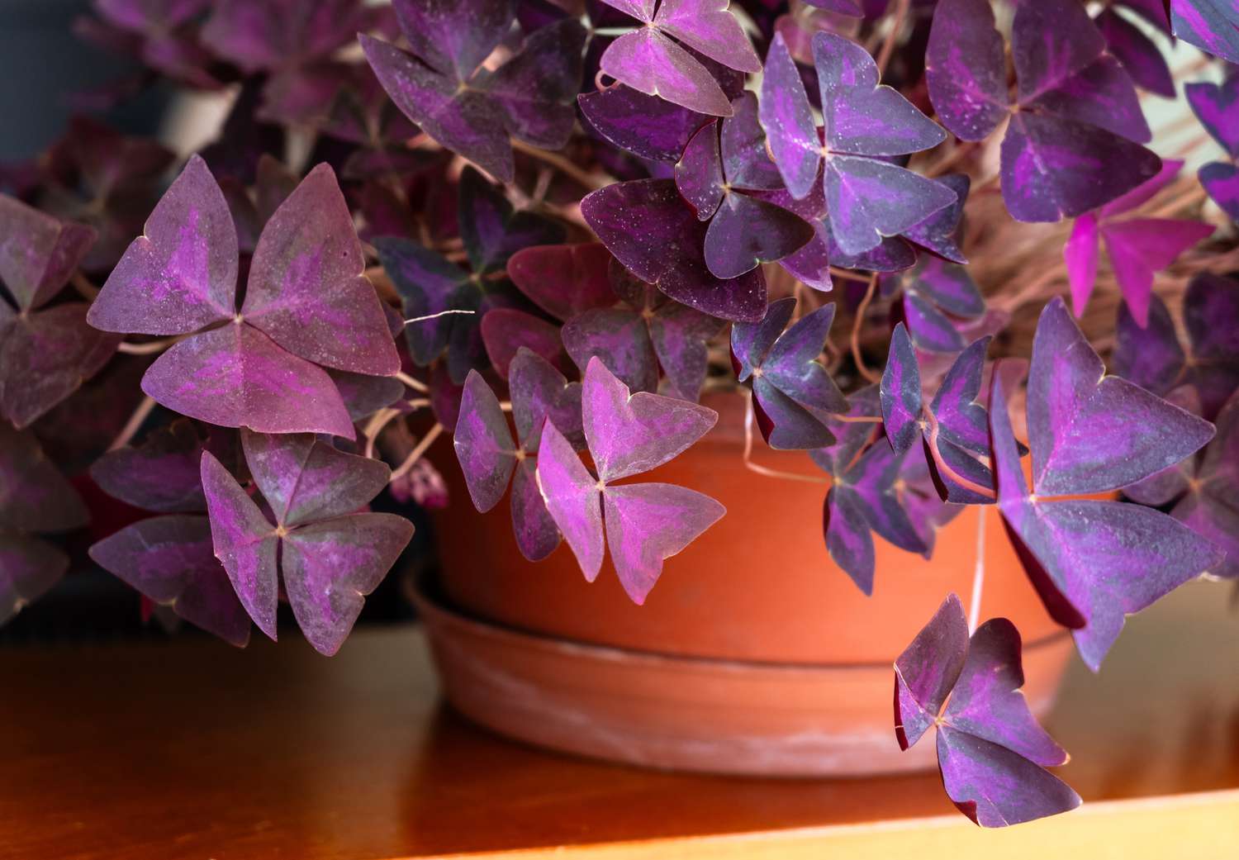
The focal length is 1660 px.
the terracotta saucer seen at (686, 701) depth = 49.1 cm.
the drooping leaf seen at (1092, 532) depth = 36.2 cm.
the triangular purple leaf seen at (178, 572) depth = 41.2 cm.
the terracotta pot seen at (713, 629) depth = 48.6 cm.
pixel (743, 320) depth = 37.7 cm.
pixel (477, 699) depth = 53.0 cm.
